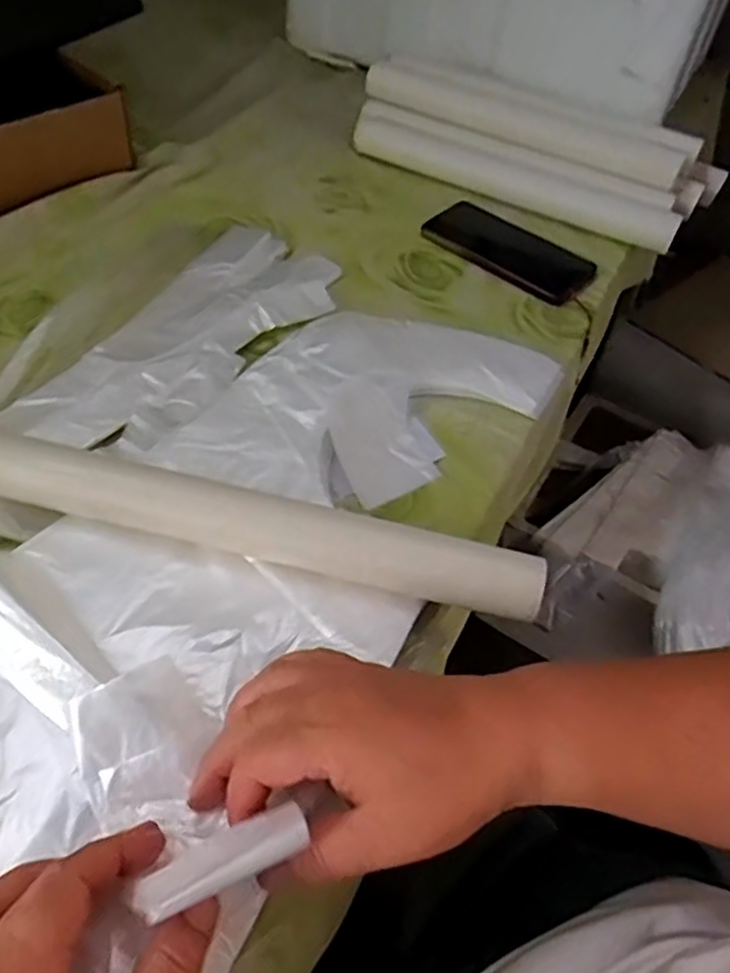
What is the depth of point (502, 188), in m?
0.736
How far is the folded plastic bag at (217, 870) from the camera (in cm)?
26.7
